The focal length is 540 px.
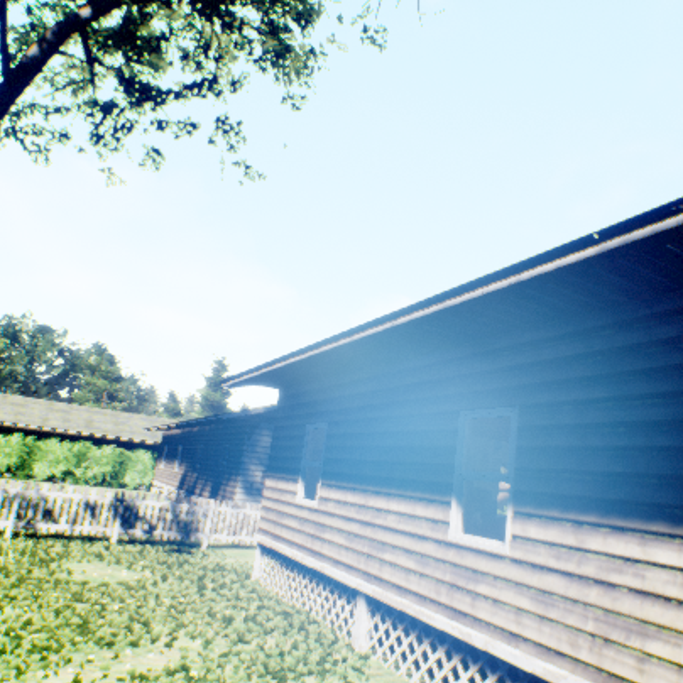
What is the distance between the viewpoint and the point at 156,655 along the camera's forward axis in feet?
22.3

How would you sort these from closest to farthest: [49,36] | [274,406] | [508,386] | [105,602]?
1. [508,386]
2. [105,602]
3. [49,36]
4. [274,406]

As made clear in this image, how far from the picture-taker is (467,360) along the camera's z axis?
6.92 meters

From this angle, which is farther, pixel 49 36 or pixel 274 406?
pixel 274 406

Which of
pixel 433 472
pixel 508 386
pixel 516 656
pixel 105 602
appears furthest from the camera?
pixel 105 602

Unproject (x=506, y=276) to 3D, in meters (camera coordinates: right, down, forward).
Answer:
(1.46, -0.55, 4.69)

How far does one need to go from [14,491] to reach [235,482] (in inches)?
317

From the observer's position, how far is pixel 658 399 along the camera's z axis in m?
4.42

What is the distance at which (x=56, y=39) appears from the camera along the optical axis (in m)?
14.6

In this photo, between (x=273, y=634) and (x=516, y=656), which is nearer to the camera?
(x=516, y=656)

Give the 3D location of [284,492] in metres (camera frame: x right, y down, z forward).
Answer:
(-1.17, 3.29, 11.47)

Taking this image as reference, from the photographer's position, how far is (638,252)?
148 inches

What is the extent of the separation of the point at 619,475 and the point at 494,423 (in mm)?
7805

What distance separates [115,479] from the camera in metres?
39.4

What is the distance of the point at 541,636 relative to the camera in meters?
4.86

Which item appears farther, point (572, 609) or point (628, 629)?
point (572, 609)

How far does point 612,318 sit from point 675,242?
53.3 inches

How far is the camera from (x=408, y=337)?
7.21 metres

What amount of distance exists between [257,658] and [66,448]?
3534 centimetres

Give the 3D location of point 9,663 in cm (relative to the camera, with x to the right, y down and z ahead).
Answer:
(-368, 362, 607)

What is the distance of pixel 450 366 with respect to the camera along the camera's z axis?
23.7 feet

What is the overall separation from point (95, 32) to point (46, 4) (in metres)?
2.65

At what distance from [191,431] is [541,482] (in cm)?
2717
